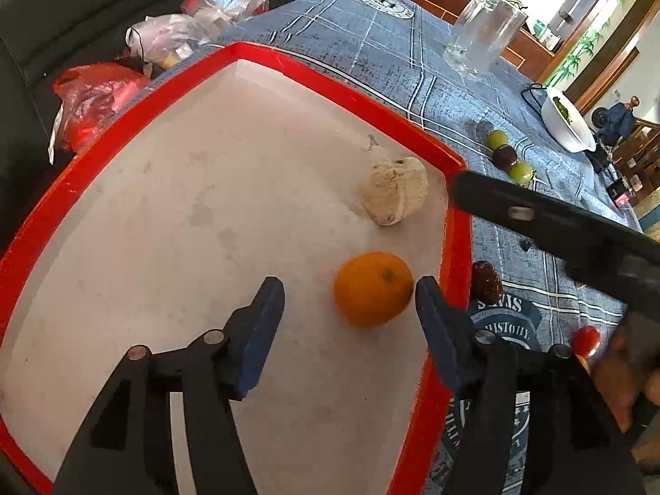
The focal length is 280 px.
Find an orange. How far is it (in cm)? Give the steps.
Position in the image: (374, 285)
Opposite edges: (366, 253), (380, 323)
Size in pixels = sqrt((380 - 366)**2 + (323 - 253)**2) = 71 px
Real size ~ 3.2 cm
Depth = focal length * real size / size in pixels = 280 * 3.2 / 71 = 12.6 cm
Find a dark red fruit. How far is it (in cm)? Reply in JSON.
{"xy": [488, 289], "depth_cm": 16.3}
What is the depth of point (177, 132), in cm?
14.0
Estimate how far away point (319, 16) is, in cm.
30.4
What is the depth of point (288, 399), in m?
0.100
